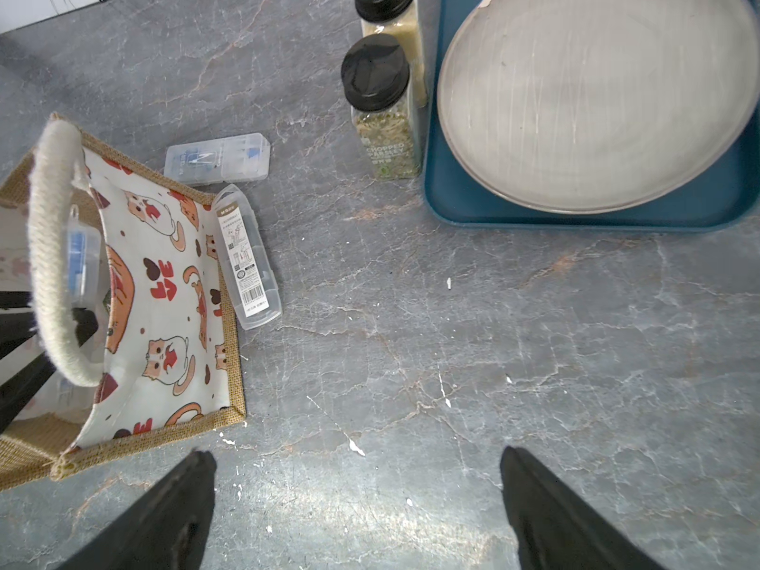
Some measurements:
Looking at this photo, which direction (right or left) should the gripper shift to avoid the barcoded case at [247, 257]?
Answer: right
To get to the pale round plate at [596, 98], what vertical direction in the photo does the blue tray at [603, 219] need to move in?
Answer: up
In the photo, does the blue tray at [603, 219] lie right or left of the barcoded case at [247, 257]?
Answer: right
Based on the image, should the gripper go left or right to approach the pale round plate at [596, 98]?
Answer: right
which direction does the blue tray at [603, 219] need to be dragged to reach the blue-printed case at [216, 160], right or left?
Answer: left
